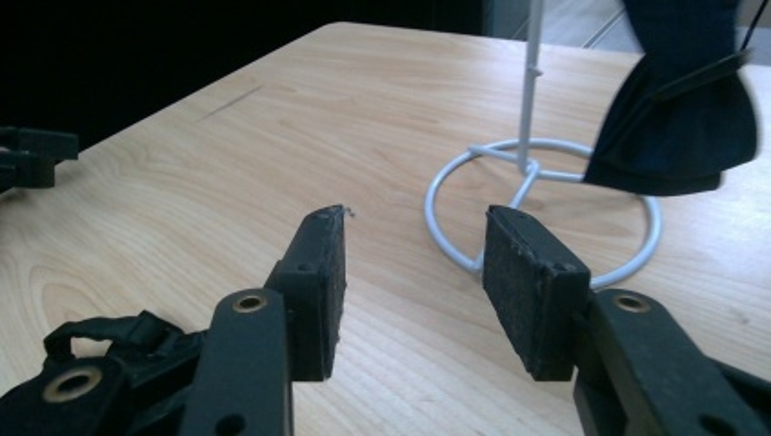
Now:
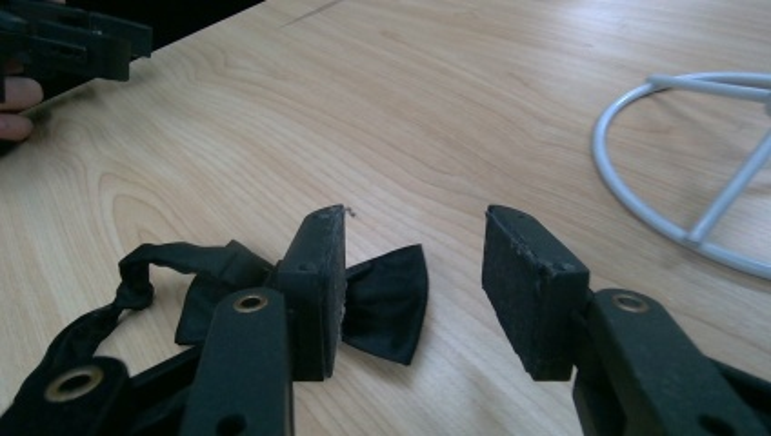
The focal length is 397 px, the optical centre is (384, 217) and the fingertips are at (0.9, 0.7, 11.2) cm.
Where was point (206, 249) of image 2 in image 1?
[118, 320]
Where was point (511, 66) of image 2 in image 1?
[376, 143]
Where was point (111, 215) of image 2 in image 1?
[41, 302]
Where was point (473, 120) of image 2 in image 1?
[342, 191]
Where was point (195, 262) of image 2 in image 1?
[107, 331]
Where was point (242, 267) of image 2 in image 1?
[146, 330]
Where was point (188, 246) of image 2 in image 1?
[104, 319]
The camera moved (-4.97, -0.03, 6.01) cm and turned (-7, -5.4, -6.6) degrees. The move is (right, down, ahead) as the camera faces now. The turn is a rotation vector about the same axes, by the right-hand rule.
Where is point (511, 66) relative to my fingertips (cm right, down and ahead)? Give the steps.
Same point in image 1: (376, 143)
Lens distortion: small
Without the rotation = (376, 143) rotated by (7, 5.4, 6.6) degrees = (426, 93)
Disparity in x = 426 - 511 = -85 px
Pixels from centre = 426 - 384 = 42 px
Depth = (focal length * move right - pixels from centre * move ahead) / disparity = (397 * (-4.97) - 42 * 6.01) / (-85) = (-1973.09 - 252.42) / (-85) = -2225.51 / (-85) = 26.2 cm
Right of the camera = (x - centre x) * depth / focal length = (511 - 384) * 26.2 / 397 = 8.4 cm
Down from the camera = (y - centre y) * depth / focal length = (66 - 217) * 26.2 / 397 = -10.0 cm
From the fingertips = (right, down, depth) - fingertips = (8.4, -10.0, 26.2) - (0.9, 0.7, 11.2) = (7.5, -10.7, 15.0) cm
Between the fingers? no
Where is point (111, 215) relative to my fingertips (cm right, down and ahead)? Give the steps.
Same point in image 1: (41, 302)
Lens distortion: small, but the shift is too small to rely on once the turn is undone
Depth by eye: about 21.4 cm
Right of the camera: about -14.9 cm
Down from the camera: about -0.1 cm
From the fingertips = (right, down, depth) - fingertips = (-14.9, -0.1, 21.4) - (0.9, 0.7, 11.2) = (-15.8, -0.8, 10.2) cm
Between the fingers? no
